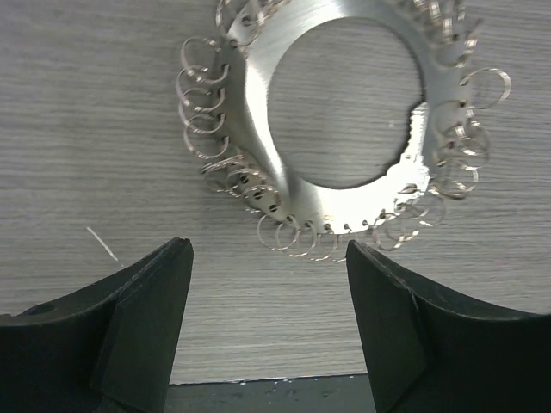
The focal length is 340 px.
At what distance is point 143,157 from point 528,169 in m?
0.23

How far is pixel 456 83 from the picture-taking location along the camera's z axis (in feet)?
0.60

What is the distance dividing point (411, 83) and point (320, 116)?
52mm

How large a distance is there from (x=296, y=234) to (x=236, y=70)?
9.4 centimetres

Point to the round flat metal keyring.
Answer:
[344,206]

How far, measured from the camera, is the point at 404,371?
0.285 ft

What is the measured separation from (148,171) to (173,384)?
14.0 centimetres

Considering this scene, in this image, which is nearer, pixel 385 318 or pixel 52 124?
pixel 385 318

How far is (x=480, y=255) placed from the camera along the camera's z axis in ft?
0.73

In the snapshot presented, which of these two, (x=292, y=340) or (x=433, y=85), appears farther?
(x=292, y=340)

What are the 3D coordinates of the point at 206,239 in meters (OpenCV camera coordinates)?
(-0.039, 0.017, 0.189)

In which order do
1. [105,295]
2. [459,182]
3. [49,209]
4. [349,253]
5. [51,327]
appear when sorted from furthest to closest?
[459,182]
[49,209]
[349,253]
[105,295]
[51,327]

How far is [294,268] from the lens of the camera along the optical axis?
0.20 metres

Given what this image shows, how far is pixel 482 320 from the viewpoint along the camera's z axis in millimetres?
55

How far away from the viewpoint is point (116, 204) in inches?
6.88

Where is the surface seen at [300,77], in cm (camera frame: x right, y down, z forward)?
(1.2, -6.6, 16.8)

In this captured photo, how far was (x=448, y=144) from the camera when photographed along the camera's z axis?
19.3 centimetres

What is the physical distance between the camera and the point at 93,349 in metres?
0.07
